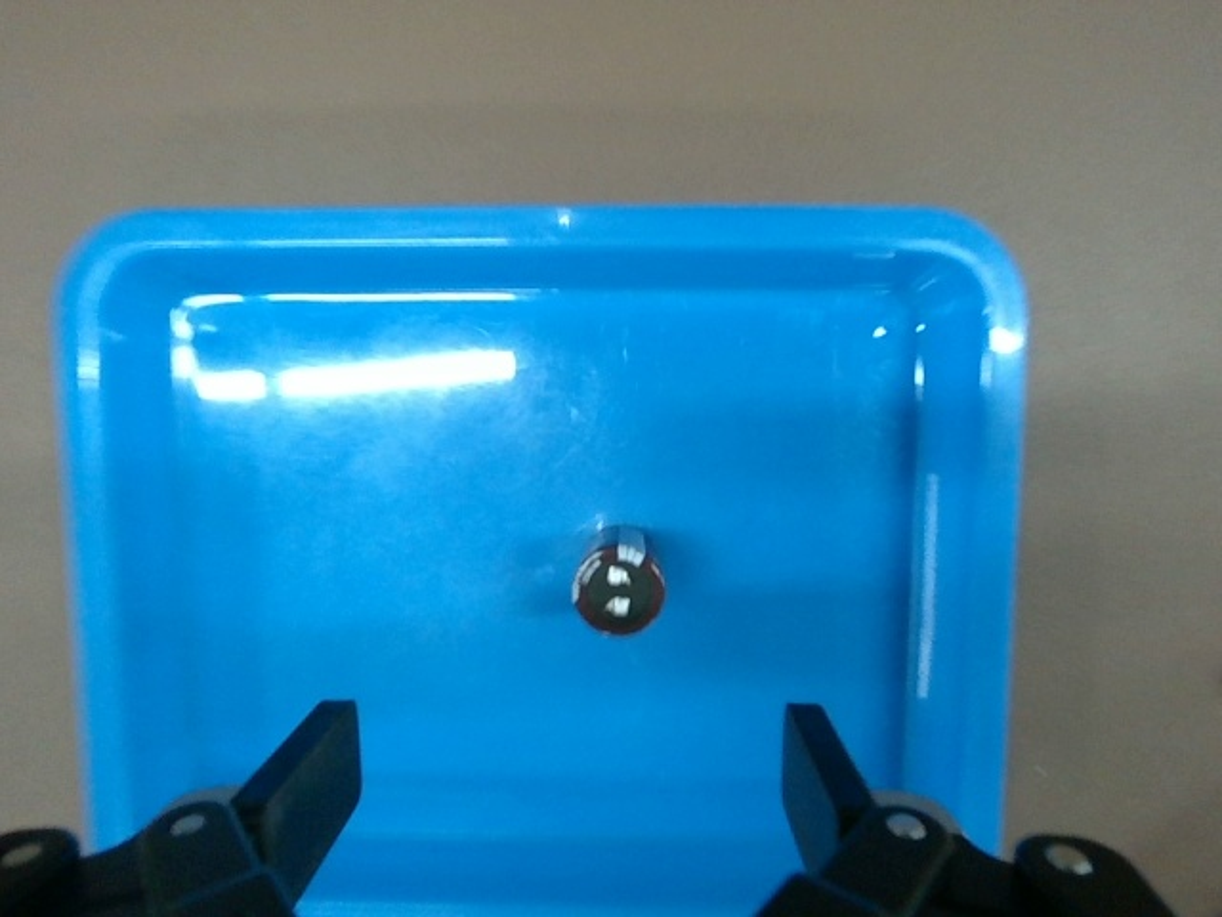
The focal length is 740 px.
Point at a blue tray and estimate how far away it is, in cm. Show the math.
Position in the image: (363, 428)
Endpoints: (77, 562), (1012, 562)
Size in pixels = 1012 − 77 = 935 px
Real size ≈ 33.2 cm
Depth = focal length × real size ÷ size in pixels = 740 × 33.2 ÷ 935 = 26.3 cm
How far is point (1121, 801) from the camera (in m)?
0.296
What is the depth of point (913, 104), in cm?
27.3
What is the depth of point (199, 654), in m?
0.293
